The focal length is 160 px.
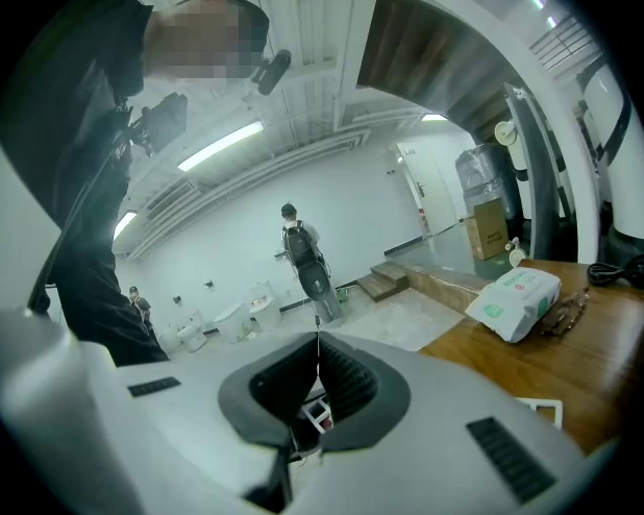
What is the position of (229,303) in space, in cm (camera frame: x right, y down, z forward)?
(-197.2, 99.3, 301.6)

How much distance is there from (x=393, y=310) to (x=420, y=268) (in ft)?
1.933

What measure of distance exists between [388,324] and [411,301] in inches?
17.70

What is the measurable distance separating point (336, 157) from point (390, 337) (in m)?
3.135

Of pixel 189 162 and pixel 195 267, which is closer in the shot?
pixel 189 162

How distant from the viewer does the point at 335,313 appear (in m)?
1.969

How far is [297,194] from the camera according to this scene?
9.476 ft

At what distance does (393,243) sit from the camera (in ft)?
9.727

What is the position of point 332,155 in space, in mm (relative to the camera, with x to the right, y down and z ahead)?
(225, -2024, 2838)

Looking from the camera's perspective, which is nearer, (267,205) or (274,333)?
(274,333)

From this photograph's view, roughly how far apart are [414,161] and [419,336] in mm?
3325

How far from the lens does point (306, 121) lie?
210.4 centimetres

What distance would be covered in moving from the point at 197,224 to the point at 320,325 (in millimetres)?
3290

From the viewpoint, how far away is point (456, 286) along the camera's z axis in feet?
3.492

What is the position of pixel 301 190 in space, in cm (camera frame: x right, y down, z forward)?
(-38.5, -129.1, 288.3)

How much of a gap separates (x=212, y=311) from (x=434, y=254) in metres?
4.341

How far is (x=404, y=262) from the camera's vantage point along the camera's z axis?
7.201ft

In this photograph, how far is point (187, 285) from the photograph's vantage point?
2.970m

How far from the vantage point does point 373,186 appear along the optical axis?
2888 millimetres

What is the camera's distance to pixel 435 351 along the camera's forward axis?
220 mm

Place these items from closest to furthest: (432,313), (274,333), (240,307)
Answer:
(432,313)
(274,333)
(240,307)

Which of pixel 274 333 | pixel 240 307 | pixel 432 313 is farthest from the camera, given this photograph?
pixel 240 307
